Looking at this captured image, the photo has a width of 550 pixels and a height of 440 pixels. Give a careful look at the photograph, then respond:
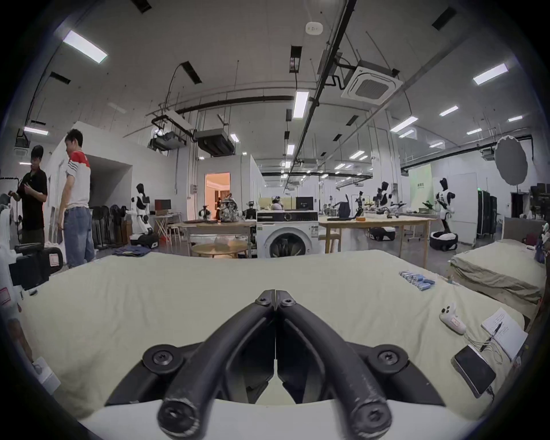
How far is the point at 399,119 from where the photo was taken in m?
5.253

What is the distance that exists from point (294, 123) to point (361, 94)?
17.829 feet

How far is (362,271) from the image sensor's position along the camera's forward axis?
71.9 cm

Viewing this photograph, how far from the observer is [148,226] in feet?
10.318

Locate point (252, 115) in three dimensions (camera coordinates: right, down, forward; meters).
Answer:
(-1.025, -4.842, 6.523)

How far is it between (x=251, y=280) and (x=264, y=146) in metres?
9.001

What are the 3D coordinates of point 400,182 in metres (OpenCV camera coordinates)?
(5.227, -1.587, 5.389)

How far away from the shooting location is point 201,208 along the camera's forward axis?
21.058 feet

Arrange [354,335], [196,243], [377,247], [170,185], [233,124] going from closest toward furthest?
[354,335] → [196,243] → [377,247] → [170,185] → [233,124]

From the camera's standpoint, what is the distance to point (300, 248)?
1.580 metres

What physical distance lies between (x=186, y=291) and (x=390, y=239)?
4.628m

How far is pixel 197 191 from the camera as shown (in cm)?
638.0

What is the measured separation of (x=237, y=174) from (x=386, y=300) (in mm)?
6609

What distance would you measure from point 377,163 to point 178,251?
759.7 cm

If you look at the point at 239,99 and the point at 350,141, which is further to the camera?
the point at 350,141

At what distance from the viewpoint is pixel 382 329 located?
0.311 m

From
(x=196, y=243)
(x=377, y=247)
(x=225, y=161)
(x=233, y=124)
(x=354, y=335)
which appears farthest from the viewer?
(x=233, y=124)

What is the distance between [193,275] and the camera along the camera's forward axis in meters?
0.725

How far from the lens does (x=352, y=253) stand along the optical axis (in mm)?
1015

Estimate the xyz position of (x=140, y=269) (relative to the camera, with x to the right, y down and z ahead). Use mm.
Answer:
(-751, 277, 679)

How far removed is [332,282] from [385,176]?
682.5cm

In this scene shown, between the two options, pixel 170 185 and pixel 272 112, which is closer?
pixel 170 185

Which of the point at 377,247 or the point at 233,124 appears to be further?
the point at 233,124
